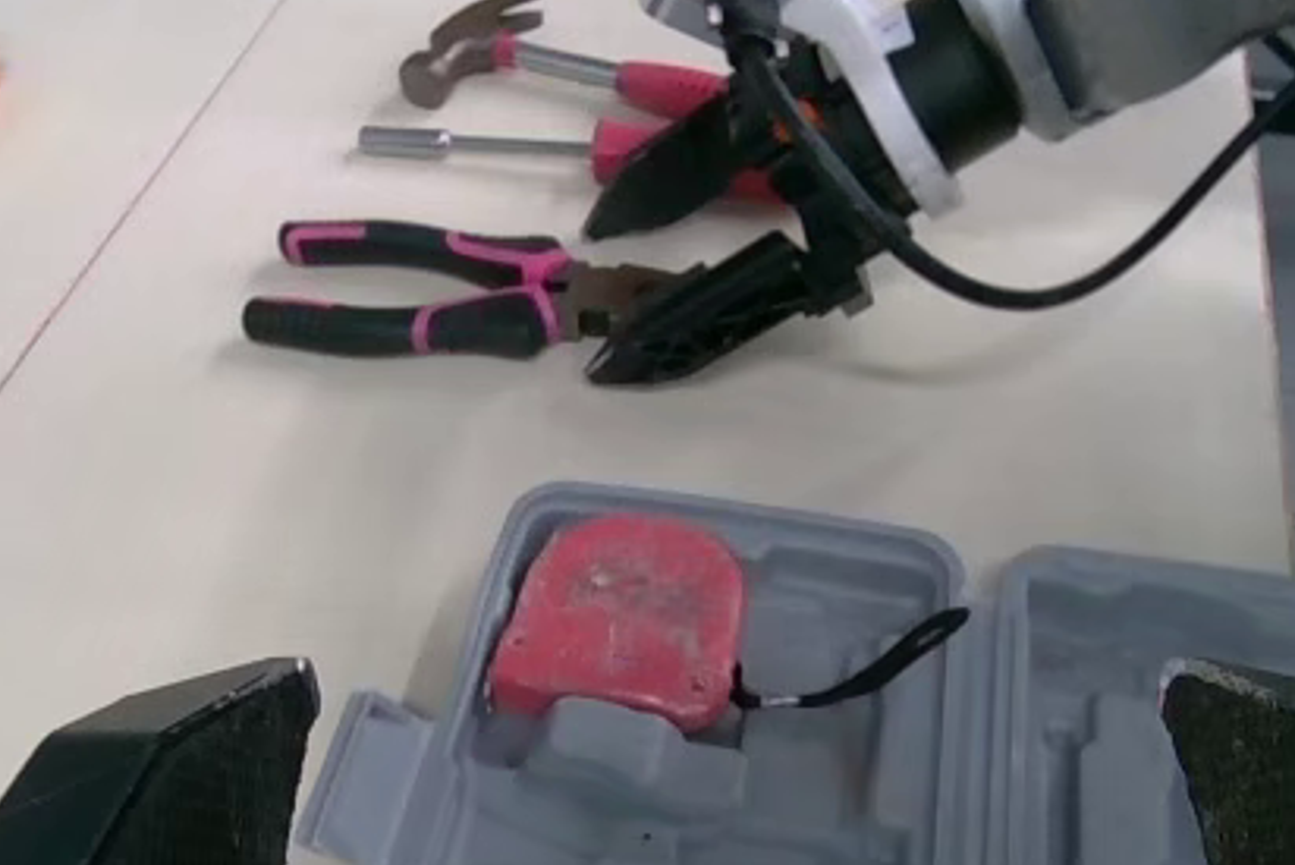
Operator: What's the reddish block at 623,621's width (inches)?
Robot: About 2.2 inches
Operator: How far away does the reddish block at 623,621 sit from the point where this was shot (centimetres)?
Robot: About 30.4 centimetres
